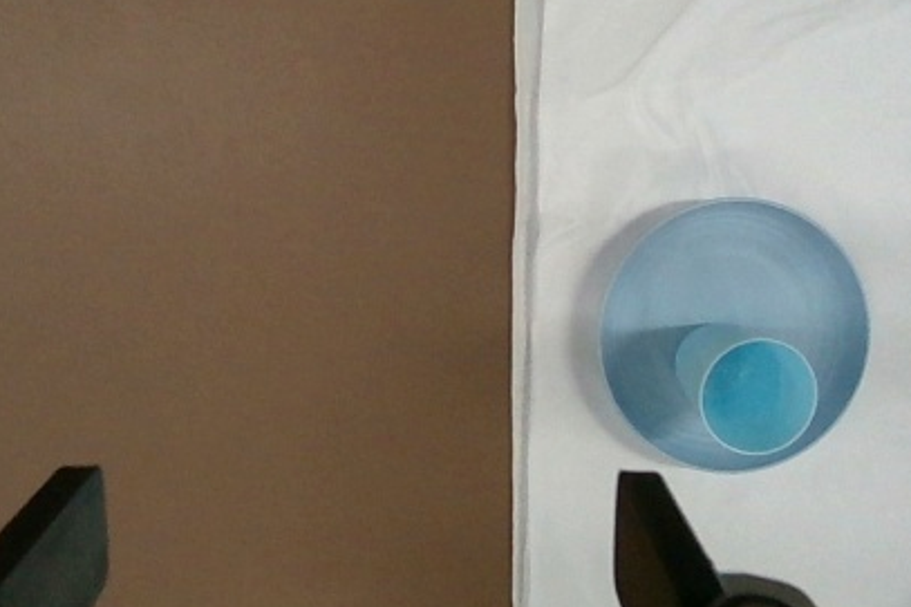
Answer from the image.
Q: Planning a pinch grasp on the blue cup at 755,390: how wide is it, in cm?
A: roughly 9.4 cm
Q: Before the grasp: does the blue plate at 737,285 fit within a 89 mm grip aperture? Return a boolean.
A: False
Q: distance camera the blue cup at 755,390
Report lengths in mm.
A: Its depth is about 593 mm.
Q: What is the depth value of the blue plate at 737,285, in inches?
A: Depth: 24.9 in.
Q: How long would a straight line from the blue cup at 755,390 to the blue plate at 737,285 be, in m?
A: 0.079 m
